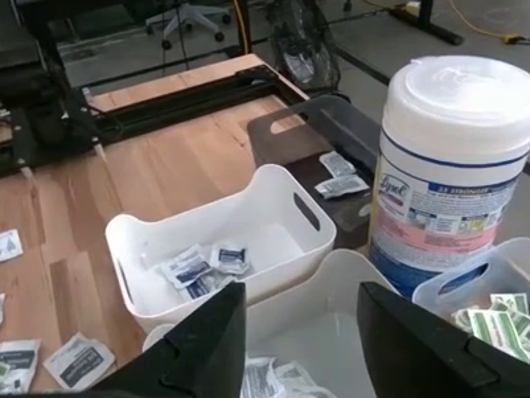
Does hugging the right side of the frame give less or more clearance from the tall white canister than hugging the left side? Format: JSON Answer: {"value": "less"}
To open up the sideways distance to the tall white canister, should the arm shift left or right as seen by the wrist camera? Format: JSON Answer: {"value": "left"}
